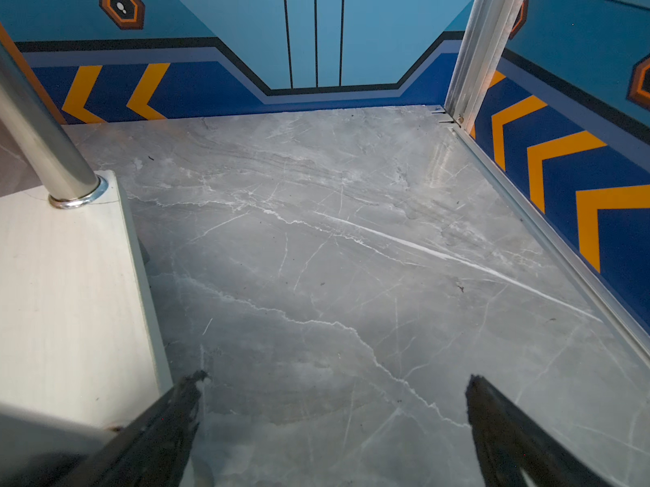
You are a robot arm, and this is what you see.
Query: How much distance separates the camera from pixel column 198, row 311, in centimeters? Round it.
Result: about 20 cm
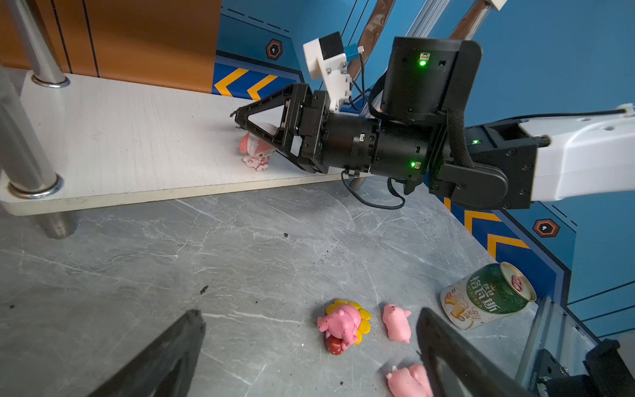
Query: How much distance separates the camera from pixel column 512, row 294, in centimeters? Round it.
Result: about 30 cm
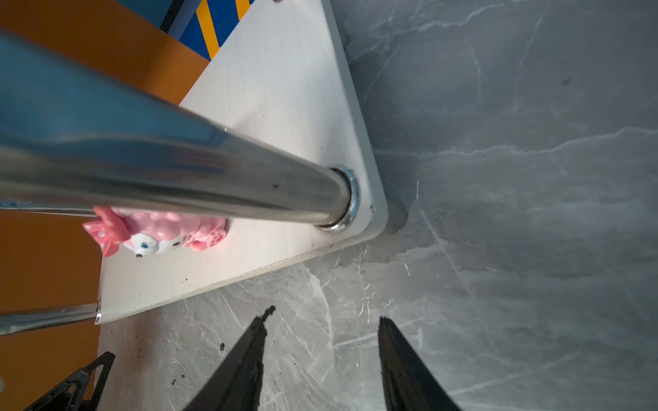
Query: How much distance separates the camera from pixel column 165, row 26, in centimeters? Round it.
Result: about 34 cm
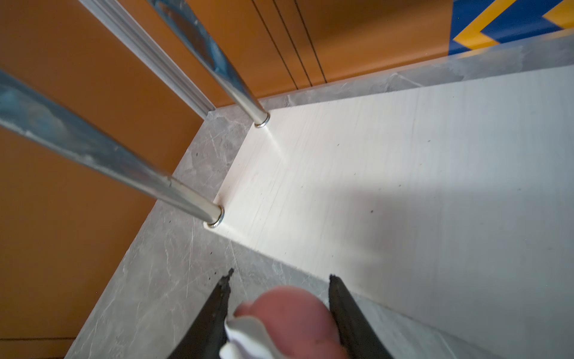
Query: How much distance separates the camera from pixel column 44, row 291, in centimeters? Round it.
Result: about 41 cm
